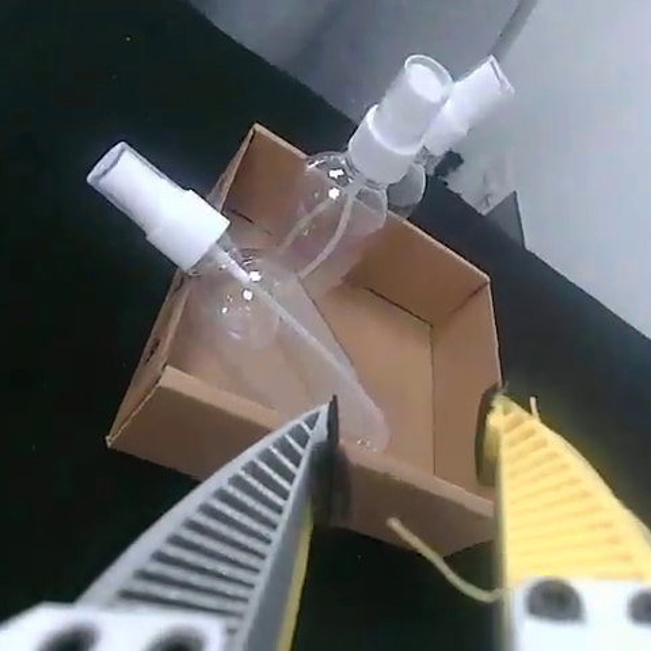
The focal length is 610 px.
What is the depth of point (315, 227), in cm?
24.5
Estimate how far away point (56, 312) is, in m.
0.235
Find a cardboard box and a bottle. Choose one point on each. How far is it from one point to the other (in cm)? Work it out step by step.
Cardboard box: at (411, 318), depth ≈ 37.3 cm
Bottle: at (257, 315), depth ≈ 22.6 cm
Offset across the image ≈ 5.8 cm
Depth offset = 37.3 - 22.6 = 14.7 cm
Straight-line distance = √(offset across the image² + depth offset²) = √(5.8² + 14.7²) = 15.8 cm
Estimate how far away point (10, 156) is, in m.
0.260
